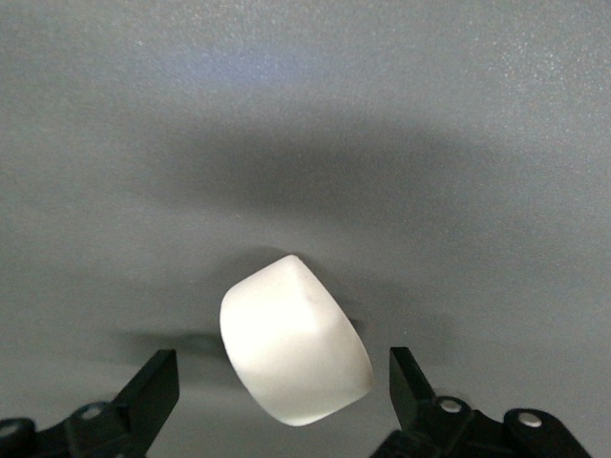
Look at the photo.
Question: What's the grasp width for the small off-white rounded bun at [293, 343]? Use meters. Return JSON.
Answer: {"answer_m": 0.043}

